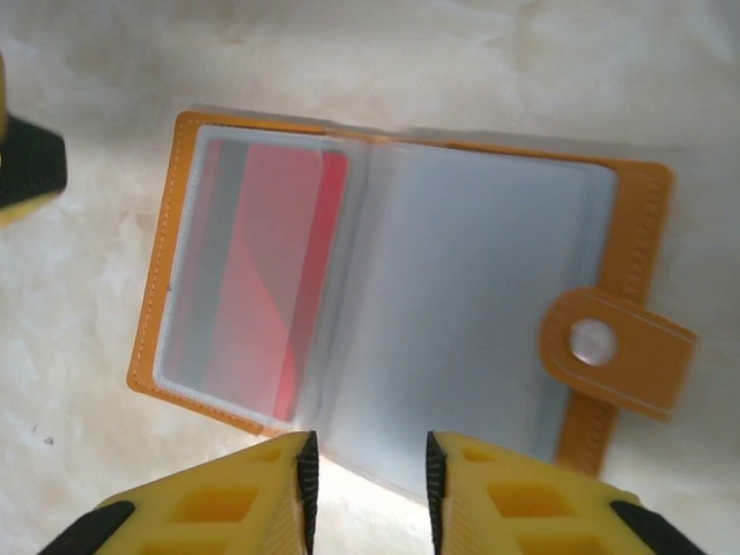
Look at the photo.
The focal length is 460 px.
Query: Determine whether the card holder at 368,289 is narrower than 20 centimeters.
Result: yes
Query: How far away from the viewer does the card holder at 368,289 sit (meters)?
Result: Looks like 0.134 meters.
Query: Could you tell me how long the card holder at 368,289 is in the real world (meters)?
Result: Looks like 0.170 meters.
